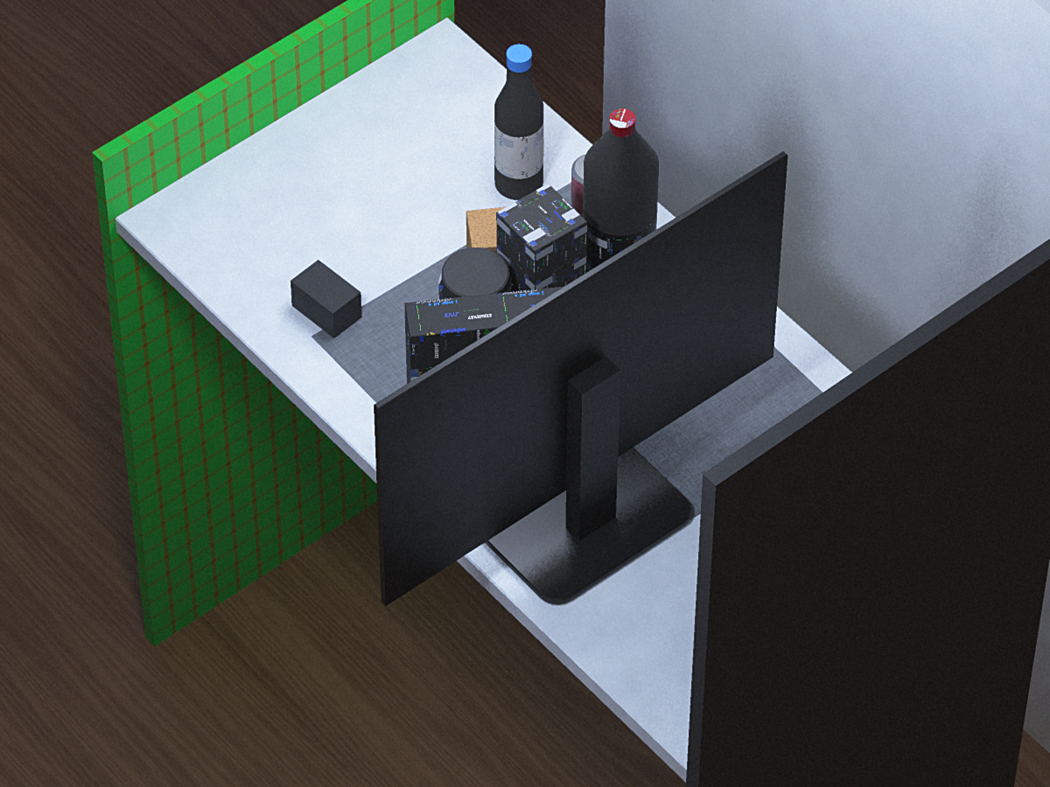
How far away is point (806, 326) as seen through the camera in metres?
5.948

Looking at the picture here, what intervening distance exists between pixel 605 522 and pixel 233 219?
0.655 metres

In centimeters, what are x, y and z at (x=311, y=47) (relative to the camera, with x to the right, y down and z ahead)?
(-26.3, -42.7, 550.0)

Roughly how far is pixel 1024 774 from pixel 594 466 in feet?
3.999

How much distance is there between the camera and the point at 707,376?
5.132 metres

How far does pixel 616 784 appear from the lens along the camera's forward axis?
599.6 cm

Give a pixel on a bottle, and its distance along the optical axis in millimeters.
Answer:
(619, 190), 5161 millimeters

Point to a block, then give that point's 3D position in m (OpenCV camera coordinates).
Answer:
(325, 298), at (-0.237, -0.113, 5.302)

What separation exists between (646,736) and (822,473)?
0.491 meters

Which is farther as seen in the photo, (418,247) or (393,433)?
(418,247)

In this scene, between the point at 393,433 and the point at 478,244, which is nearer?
the point at 393,433

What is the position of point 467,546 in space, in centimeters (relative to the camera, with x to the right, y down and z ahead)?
(-6.5, 17.3, 501.7)

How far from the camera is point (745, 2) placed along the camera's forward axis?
18.468 ft

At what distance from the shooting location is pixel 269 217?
5447mm

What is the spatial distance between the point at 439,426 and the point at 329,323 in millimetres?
534

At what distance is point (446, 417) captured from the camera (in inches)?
189.28

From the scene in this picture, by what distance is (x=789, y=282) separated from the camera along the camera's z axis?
19.429ft

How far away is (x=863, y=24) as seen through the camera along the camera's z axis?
213.83 inches

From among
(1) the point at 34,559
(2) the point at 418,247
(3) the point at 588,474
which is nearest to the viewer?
(3) the point at 588,474
